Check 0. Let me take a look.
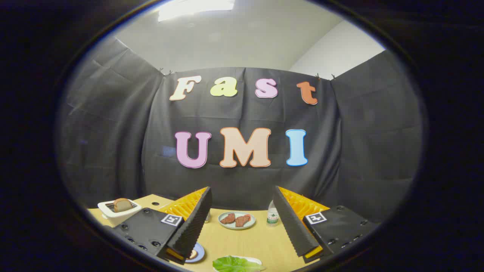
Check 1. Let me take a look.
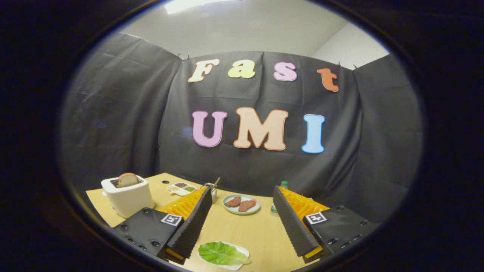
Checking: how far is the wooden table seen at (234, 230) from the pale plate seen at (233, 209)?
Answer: 16.4 cm
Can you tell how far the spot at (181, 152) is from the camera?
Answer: 91.7 cm
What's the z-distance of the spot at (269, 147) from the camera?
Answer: 80.5 cm
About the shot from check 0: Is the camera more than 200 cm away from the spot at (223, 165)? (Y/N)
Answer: N
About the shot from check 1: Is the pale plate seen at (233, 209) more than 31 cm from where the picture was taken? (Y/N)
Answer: Y
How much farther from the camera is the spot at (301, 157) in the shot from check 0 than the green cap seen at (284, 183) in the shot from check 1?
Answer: 33.8 cm
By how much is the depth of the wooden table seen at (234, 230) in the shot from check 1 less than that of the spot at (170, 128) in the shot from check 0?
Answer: 49.1 cm
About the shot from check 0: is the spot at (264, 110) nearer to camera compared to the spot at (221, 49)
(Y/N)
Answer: Y
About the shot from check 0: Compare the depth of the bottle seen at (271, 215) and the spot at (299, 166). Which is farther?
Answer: The spot at (299, 166)
